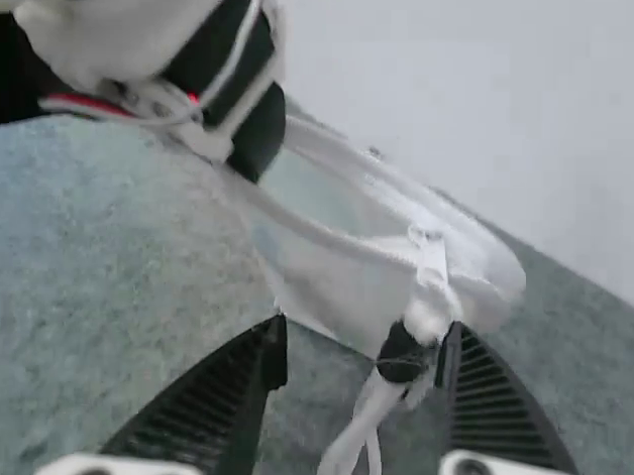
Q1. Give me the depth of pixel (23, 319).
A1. 32.7 centimetres

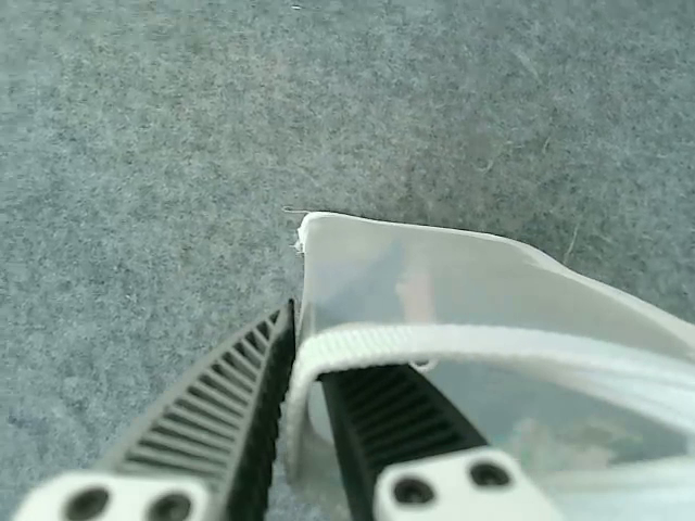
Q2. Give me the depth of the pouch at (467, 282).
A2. 28.2 centimetres

